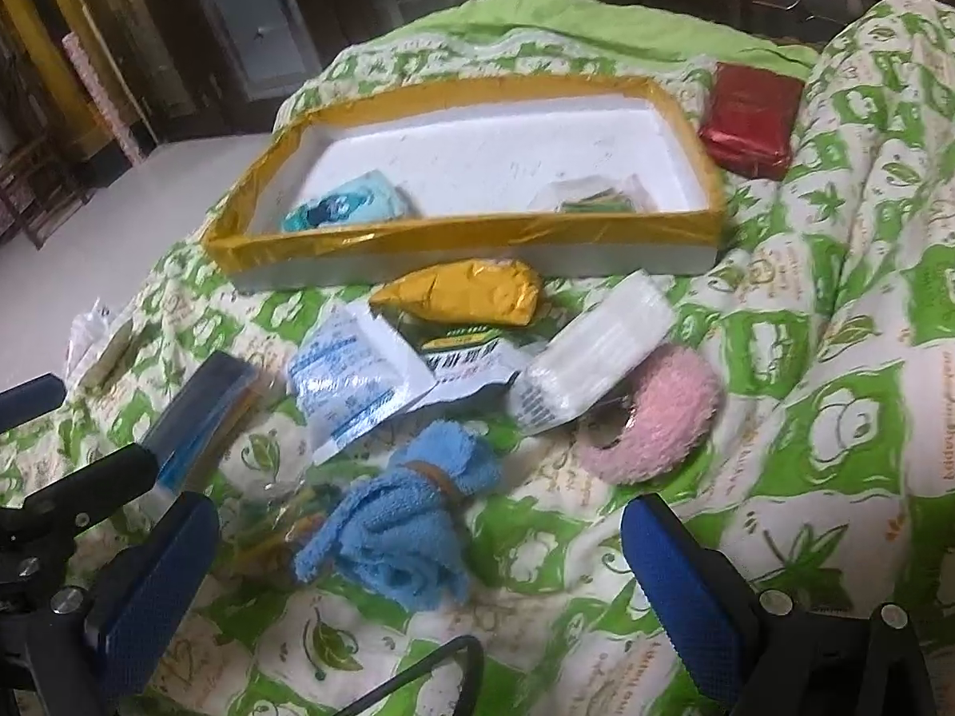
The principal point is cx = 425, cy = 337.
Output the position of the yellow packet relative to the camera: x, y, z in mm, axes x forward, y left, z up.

205, -21, 26

